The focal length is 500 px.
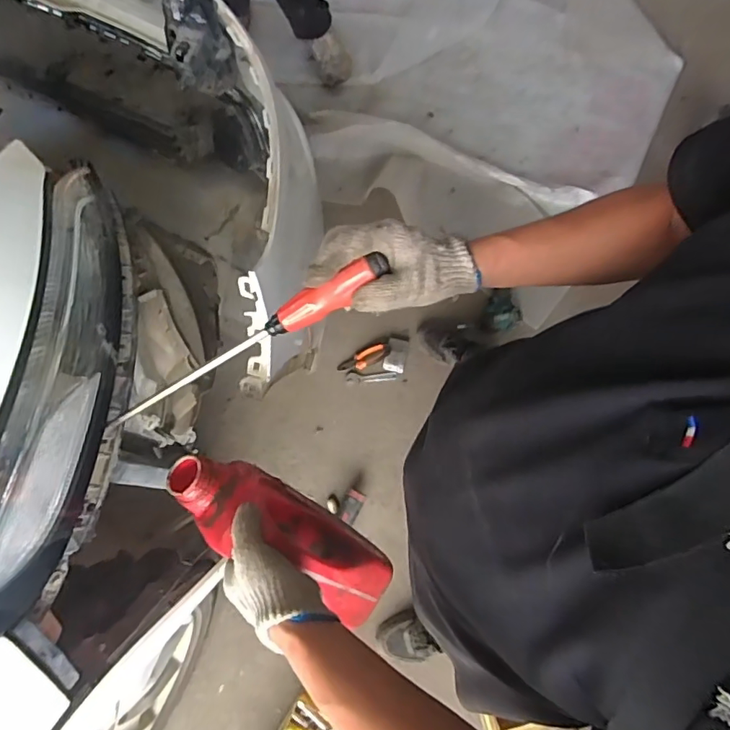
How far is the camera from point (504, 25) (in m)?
1.757

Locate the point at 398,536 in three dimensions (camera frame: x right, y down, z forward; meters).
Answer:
(0.087, 0.443, 1.291)

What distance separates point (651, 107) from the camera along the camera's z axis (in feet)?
5.309

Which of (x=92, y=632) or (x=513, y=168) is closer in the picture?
(x=92, y=632)

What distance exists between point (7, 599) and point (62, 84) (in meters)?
1.246

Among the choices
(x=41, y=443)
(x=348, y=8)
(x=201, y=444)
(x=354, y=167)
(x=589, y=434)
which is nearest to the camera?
(x=589, y=434)

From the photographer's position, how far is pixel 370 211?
4.912 feet

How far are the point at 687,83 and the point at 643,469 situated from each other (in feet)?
6.391

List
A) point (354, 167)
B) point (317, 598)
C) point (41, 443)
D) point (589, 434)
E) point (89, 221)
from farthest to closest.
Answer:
point (354, 167), point (89, 221), point (41, 443), point (317, 598), point (589, 434)

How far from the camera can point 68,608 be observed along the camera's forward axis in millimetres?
650

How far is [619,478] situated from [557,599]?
0.267ft

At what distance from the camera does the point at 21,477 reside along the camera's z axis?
1.552 feet

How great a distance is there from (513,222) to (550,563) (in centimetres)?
143.4

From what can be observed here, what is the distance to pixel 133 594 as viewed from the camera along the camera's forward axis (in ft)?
2.451

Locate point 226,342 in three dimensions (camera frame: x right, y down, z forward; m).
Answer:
(-0.360, -0.057, 1.303)

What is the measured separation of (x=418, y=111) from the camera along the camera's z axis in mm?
1608

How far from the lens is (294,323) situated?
0.459 metres

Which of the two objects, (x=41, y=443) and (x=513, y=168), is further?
(x=513, y=168)

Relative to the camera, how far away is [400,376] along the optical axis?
55.48 inches

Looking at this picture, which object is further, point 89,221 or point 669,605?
point 89,221

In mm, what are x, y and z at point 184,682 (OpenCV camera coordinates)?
(-420, 737, 1162)

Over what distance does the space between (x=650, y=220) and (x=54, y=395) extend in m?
0.586

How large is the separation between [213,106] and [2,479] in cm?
102.1
